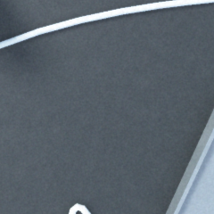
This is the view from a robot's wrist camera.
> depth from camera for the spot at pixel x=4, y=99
27.7 cm
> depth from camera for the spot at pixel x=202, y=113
29.7 cm
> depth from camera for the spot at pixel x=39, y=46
26.8 cm
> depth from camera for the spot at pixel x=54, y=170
29.9 cm
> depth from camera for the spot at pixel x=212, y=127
28.8 cm
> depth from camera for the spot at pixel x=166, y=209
31.9 cm
